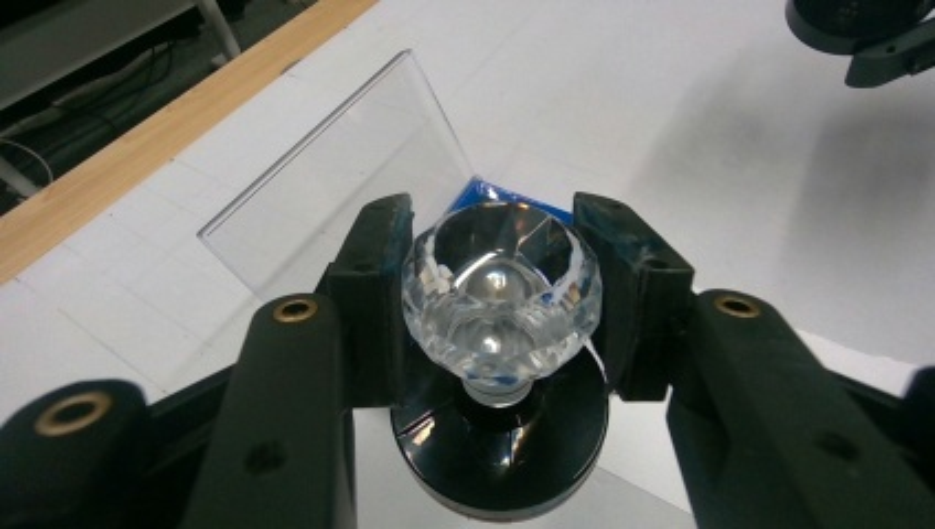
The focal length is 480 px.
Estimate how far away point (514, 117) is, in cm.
34.4
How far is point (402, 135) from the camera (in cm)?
24.8
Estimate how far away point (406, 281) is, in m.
0.092
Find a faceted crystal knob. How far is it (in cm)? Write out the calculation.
Position in the image: (501, 276)
Edge pixels: (434, 228), (567, 360)
Size in pixels = sqrt((567 - 434)^2 + (360 - 228)^2) = 187 px
Actual size: about 3.6 cm
Distance = focal length * actual size / size in pixels = 480 * 3.6 / 187 = 9.2 cm
